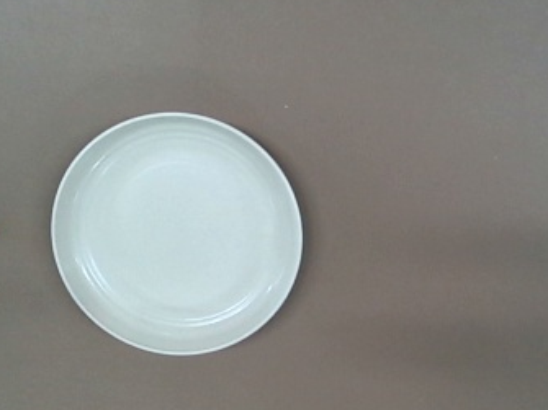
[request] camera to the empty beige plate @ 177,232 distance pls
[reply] about 20.7 in
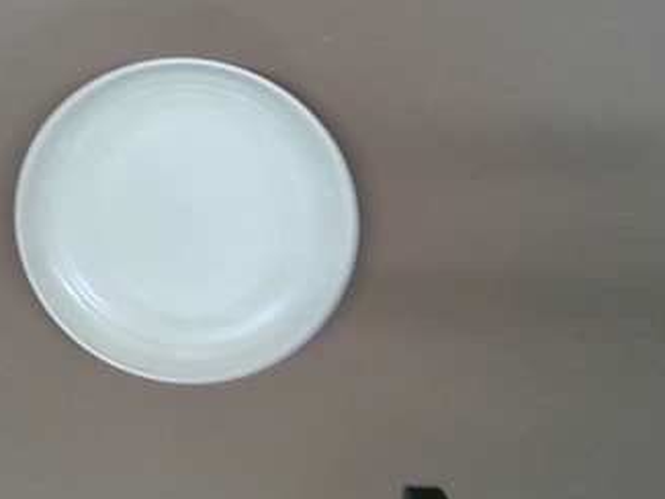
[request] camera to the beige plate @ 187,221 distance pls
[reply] about 18.7 in
